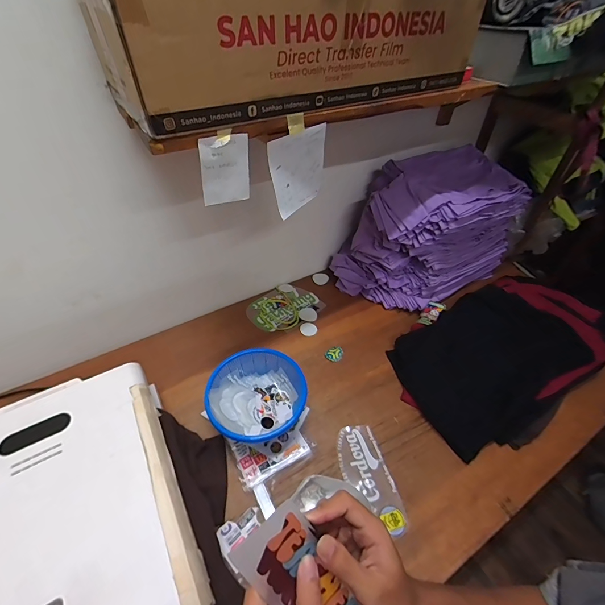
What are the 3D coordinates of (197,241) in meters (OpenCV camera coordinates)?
(-0.345, -0.198, 1.049)

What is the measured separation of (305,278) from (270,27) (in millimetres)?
860

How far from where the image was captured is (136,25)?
0.351 meters

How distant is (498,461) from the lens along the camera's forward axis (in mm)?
784

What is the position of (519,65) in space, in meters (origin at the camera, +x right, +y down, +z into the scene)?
(0.432, -0.472, 0.637)

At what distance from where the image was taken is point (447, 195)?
0.874 m

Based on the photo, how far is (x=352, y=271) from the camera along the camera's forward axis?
112.3 centimetres

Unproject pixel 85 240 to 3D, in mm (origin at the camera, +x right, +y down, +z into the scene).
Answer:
(-599, -172, 885)

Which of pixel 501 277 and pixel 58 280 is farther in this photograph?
pixel 501 277

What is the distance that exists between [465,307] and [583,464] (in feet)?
3.861

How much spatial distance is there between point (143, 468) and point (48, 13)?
2.945ft

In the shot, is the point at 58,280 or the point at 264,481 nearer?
the point at 264,481

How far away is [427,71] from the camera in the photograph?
587 mm

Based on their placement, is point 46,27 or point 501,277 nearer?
point 46,27

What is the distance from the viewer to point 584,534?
130.9cm

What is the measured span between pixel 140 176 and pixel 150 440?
690mm

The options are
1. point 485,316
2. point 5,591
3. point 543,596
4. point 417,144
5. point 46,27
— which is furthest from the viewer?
point 417,144

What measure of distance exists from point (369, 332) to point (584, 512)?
1.294 meters

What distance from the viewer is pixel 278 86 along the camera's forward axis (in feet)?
1.531

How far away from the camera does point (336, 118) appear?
54.9cm

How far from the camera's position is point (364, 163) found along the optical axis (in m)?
1.075

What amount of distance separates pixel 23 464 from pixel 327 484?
58.9 centimetres

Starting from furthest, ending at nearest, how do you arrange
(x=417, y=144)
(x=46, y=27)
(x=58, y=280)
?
1. (x=417, y=144)
2. (x=58, y=280)
3. (x=46, y=27)
